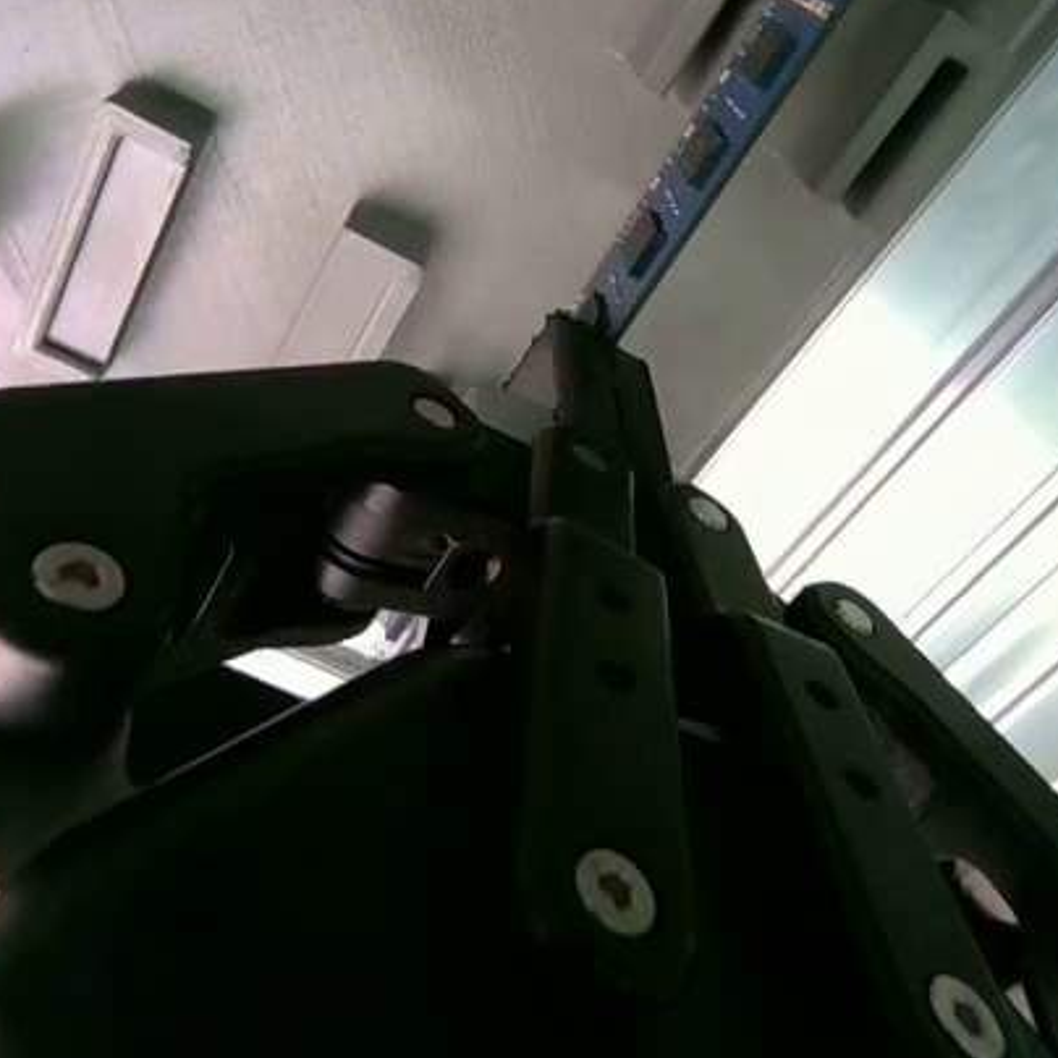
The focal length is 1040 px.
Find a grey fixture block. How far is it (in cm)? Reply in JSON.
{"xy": [153, 132], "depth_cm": 18.4}
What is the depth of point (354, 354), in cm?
20.8
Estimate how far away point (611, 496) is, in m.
0.117
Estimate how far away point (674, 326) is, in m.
0.217
